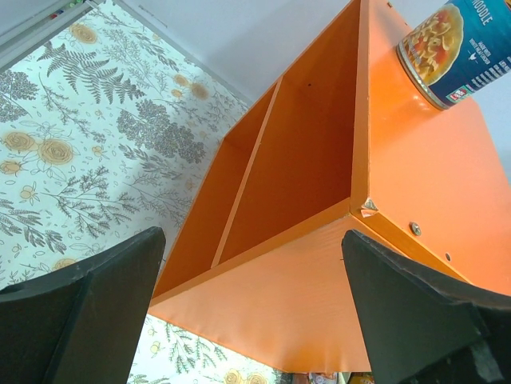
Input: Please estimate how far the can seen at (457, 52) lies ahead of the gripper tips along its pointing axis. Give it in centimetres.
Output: 17.5
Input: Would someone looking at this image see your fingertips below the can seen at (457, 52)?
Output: yes
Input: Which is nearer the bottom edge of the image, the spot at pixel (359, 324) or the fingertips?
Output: the spot at pixel (359, 324)
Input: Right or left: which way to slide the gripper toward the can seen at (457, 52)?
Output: right
